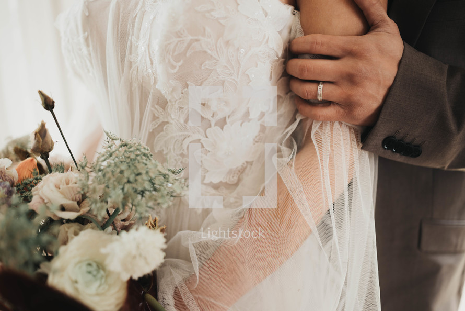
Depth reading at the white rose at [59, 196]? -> 273 millimeters
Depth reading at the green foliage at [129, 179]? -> 255 millimeters
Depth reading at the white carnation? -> 233 millimeters
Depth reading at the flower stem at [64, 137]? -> 314 millimeters
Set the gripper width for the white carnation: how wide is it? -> 47 millimeters
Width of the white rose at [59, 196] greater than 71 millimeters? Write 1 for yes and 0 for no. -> 0
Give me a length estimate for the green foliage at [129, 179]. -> 88 millimeters
